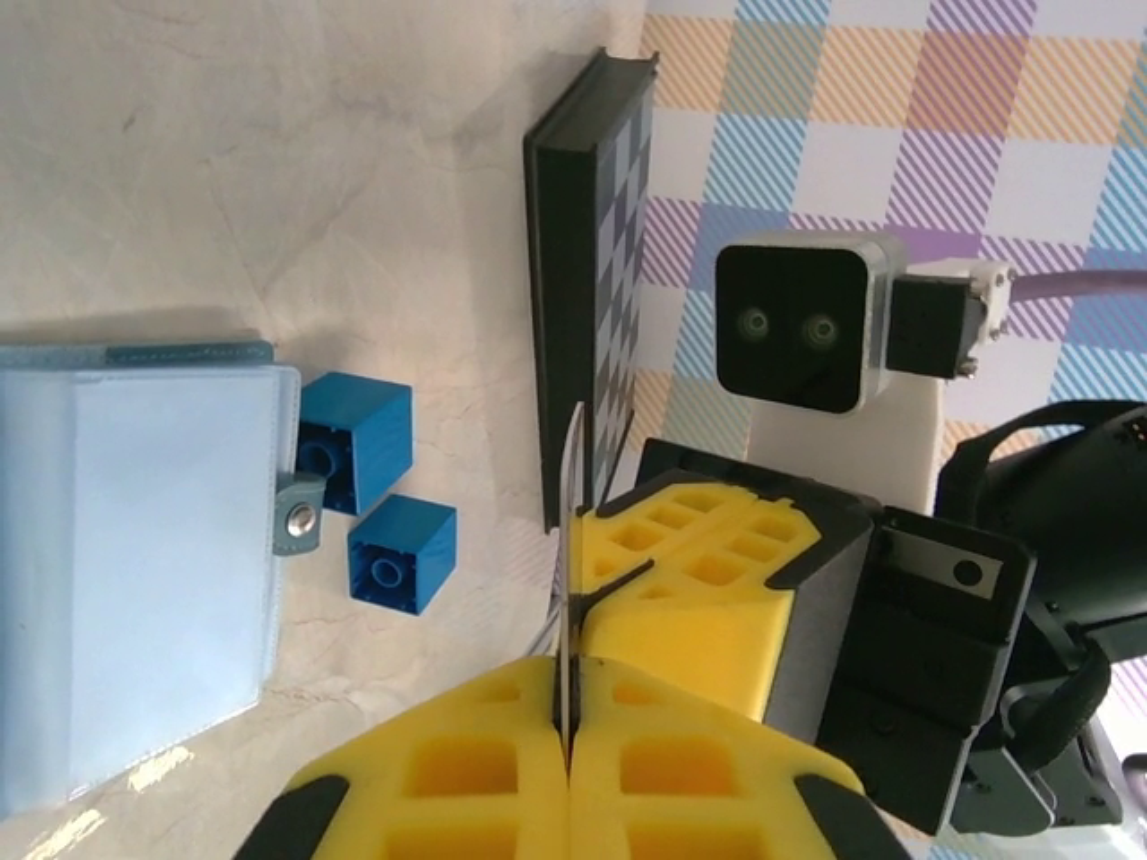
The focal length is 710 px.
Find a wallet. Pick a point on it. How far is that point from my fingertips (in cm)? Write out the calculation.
Where the fingertips would meet: at (569, 698), depth ≈ 9.3 cm
Wallet: at (149, 455), depth ≈ 15.4 cm
Forward = object depth − fingertip depth = 15.4 − 9.3 = 6.1 cm
Right of the fingertips ≈ -9.2 cm
Down from the fingertips ≈ -3.0 cm
Straight-line distance = √(forward² + right² + down²) = √(6.1² + (-9.2)² + (-3.0)²) = 11.4 cm
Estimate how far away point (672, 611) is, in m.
0.122
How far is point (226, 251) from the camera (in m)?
0.189
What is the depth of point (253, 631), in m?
0.193
